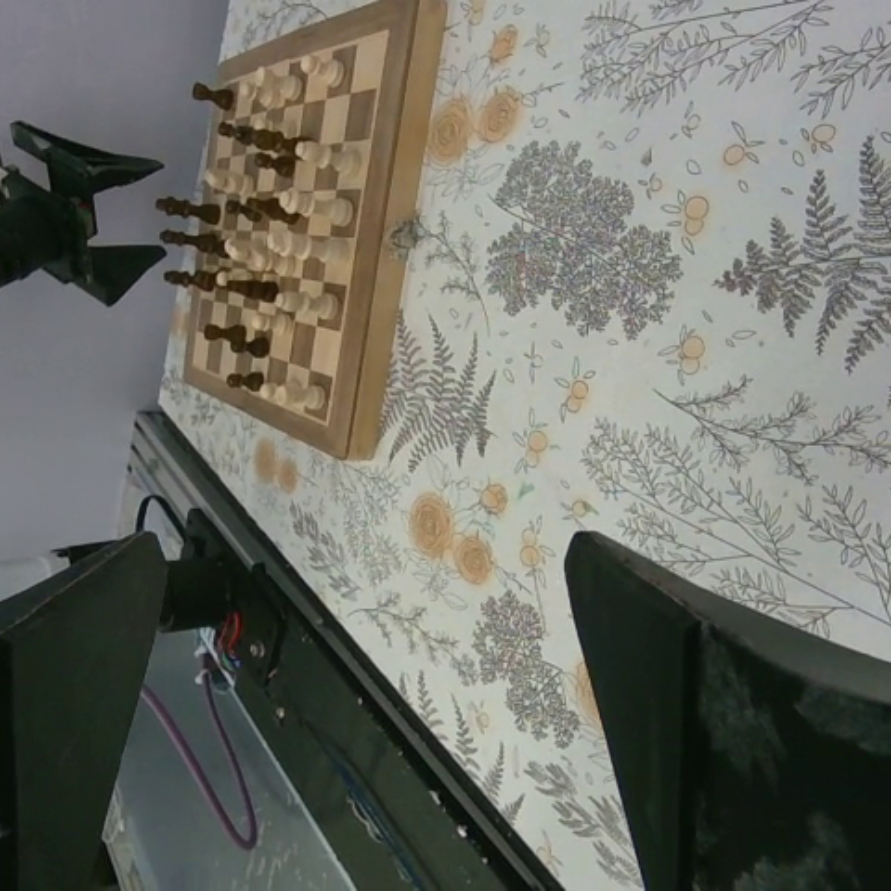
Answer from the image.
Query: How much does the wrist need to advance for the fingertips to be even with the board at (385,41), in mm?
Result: Roughly 401 mm.
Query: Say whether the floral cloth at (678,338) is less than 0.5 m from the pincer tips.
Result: Yes
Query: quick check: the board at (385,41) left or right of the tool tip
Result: Right for the board at (385,41).
